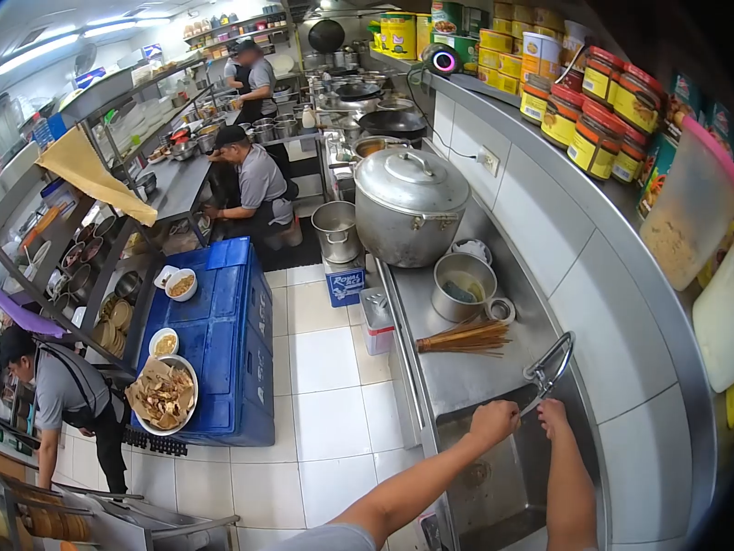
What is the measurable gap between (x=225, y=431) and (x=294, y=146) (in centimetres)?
298.7

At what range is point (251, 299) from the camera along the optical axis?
1287 millimetres

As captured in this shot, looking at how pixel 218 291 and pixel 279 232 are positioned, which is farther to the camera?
pixel 279 232

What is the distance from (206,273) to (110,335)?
1.946ft

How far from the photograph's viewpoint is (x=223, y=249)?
137.5 centimetres

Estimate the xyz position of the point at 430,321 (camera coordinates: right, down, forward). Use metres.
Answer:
(0.203, 0.143, 0.871)

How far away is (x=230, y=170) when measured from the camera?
192.3 centimetres

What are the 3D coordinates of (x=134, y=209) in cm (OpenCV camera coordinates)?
(-94.6, -28.6, 85.0)

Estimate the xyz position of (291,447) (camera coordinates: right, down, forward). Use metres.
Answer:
(-0.367, 0.877, 1.207)

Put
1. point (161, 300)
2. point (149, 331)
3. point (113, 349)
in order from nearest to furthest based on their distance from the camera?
point (113, 349), point (149, 331), point (161, 300)

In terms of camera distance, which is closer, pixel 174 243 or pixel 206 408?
pixel 206 408

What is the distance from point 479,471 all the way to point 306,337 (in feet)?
3.941

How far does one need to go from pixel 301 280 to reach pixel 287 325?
0.363 meters

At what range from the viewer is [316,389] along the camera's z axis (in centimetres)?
140.8

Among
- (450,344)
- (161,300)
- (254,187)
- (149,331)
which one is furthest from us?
(254,187)

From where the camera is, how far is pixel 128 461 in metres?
0.952

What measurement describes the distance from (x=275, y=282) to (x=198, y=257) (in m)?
0.622

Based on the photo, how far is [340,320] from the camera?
169.0cm

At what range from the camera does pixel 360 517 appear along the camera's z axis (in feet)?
1.018

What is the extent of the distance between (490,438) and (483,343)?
33.6 centimetres

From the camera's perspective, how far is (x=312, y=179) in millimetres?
2331

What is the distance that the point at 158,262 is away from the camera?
1.319 metres

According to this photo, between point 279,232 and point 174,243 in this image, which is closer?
point 174,243
